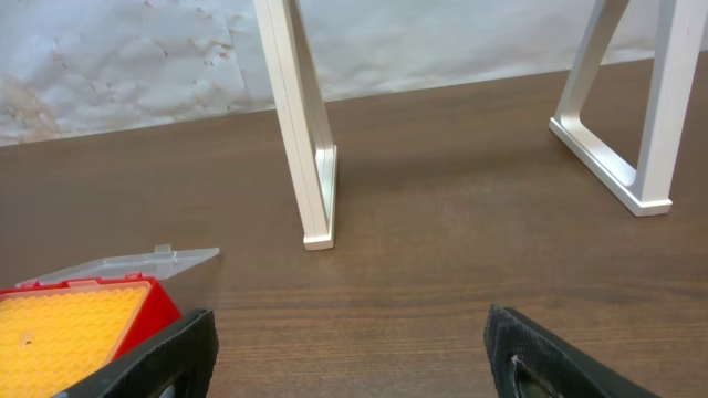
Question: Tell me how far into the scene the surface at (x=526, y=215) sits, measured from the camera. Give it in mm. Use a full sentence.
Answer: The distance between the lens and the surface at (x=526, y=215) is 332 millimetres.

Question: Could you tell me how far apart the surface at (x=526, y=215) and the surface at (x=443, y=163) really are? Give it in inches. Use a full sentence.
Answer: The Euclidean distance from the surface at (x=526, y=215) to the surface at (x=443, y=163) measures 5 inches.

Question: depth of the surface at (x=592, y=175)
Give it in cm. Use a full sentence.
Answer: The z-distance from the camera to the surface at (x=592, y=175) is 36 centimetres.

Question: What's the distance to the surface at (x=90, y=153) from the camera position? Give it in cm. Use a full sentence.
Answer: The estimated depth of the surface at (x=90, y=153) from the camera is 59 centimetres.

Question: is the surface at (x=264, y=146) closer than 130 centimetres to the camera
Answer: yep

